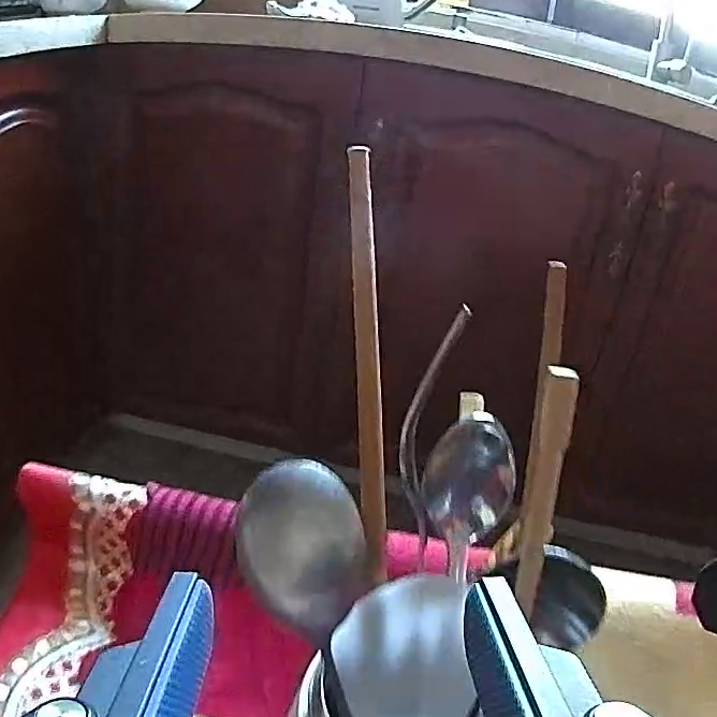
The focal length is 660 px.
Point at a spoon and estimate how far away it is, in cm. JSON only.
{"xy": [471, 464], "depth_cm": 19.9}
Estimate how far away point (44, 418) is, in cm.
99.9
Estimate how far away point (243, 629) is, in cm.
31.8
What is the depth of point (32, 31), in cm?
64.4
